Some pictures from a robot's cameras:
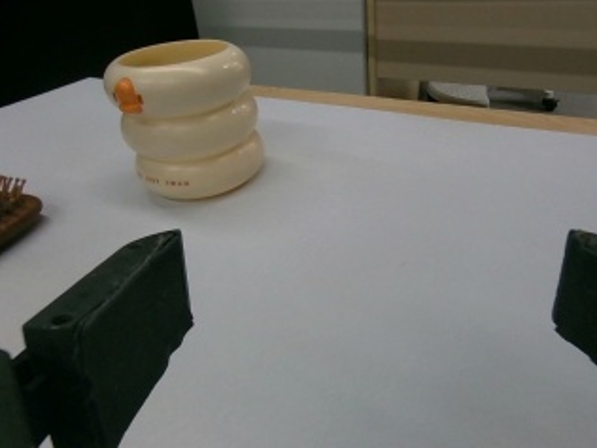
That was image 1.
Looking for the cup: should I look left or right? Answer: Left
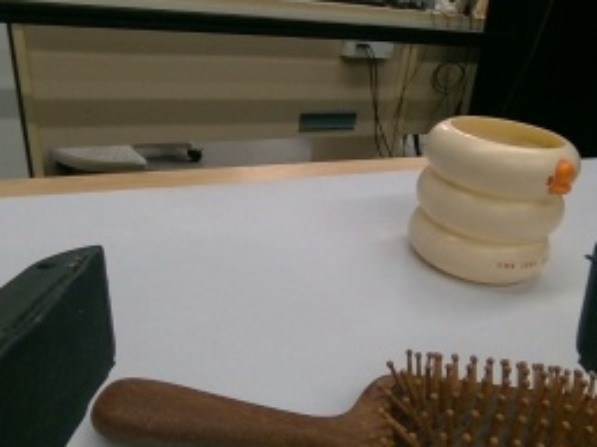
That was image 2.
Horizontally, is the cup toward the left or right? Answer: Right
